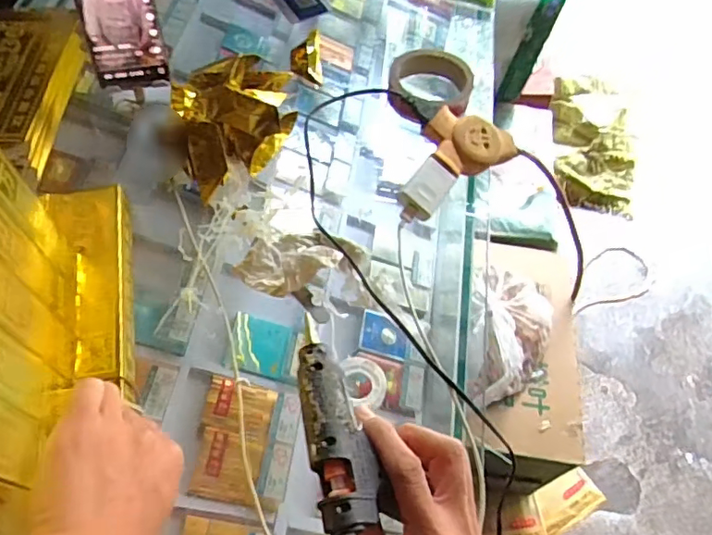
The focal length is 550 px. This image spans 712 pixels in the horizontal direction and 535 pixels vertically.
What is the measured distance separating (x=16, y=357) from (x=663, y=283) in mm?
1545

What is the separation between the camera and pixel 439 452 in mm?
326

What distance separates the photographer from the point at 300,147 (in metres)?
0.811

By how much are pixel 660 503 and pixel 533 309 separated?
797 millimetres

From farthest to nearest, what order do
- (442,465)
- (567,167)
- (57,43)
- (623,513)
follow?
(567,167) > (623,513) > (57,43) > (442,465)

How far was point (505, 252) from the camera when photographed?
0.845m

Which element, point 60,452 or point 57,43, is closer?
point 60,452

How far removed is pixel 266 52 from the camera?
32.23 inches

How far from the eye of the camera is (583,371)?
4.472ft

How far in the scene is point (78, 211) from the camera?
504 millimetres

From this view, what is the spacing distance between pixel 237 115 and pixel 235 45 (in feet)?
0.997

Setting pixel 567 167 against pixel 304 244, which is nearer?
pixel 304 244

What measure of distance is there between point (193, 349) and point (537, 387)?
0.440 metres

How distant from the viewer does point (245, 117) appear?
57.0 centimetres

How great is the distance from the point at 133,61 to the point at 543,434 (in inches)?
25.38

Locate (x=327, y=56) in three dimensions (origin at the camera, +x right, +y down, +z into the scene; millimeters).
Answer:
(-46, -340, 890)

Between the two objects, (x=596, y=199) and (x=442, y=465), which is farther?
(x=596, y=199)

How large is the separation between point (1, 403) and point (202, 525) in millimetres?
286

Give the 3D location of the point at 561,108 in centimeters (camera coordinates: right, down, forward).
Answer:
(58.3, -44.9, 156.4)

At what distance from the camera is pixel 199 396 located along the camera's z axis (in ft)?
1.946

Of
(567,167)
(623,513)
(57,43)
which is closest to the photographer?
(57,43)

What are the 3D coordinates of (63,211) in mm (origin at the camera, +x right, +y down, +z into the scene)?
(-269, -51, 508)

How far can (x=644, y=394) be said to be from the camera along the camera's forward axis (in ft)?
4.363
